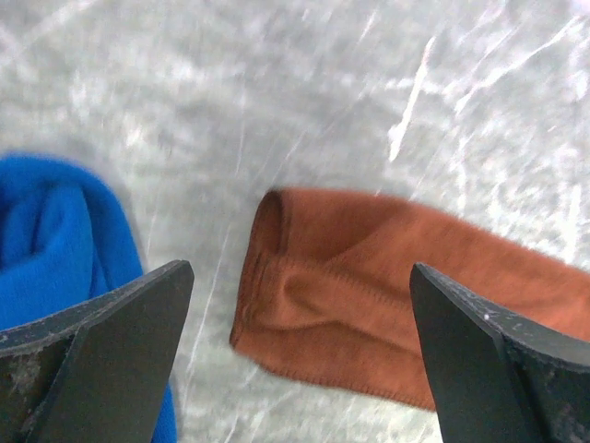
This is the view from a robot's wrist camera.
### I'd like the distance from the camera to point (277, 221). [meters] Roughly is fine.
about 0.25 meters

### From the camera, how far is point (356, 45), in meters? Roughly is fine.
about 0.28 meters

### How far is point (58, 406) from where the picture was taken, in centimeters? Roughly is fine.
about 8 centimeters

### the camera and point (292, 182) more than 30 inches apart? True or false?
false

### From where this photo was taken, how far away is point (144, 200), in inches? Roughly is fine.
about 9 inches

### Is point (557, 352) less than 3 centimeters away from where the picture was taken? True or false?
false

